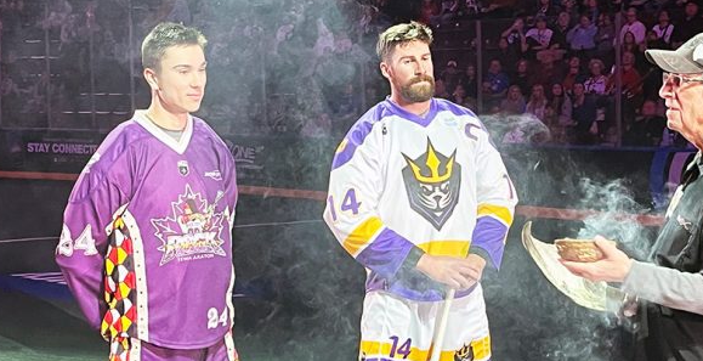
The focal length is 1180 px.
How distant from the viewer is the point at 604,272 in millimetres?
3273

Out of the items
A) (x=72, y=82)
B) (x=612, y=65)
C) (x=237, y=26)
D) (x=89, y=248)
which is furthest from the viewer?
(x=72, y=82)

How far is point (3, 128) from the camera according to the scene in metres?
19.1

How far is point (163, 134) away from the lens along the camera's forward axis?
4420mm

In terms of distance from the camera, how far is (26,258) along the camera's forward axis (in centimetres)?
1202

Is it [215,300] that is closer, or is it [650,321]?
[650,321]

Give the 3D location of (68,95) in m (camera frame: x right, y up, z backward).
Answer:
(-4.27, 1.28, -18.00)

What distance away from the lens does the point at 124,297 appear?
4.33 m

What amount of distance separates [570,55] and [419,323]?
8400 mm

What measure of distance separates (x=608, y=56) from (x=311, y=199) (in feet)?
14.4

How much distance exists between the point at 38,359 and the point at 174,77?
12.7 ft

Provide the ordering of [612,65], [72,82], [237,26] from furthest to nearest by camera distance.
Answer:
[72,82] > [237,26] > [612,65]

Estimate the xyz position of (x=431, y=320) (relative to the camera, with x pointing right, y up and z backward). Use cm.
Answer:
(33, -57, -486)

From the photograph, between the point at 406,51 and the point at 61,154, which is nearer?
the point at 406,51

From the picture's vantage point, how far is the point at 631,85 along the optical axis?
12.1 meters

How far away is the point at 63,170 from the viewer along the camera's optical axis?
18733mm

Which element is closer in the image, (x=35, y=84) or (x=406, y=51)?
(x=406, y=51)

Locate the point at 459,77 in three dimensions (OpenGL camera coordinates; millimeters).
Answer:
(1231, 1176, -13464)

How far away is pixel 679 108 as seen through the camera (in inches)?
134

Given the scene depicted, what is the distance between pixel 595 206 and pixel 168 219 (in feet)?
31.9

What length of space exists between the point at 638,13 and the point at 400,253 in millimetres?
8177

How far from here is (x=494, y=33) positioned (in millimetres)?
13497

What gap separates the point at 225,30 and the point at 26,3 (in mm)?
5415
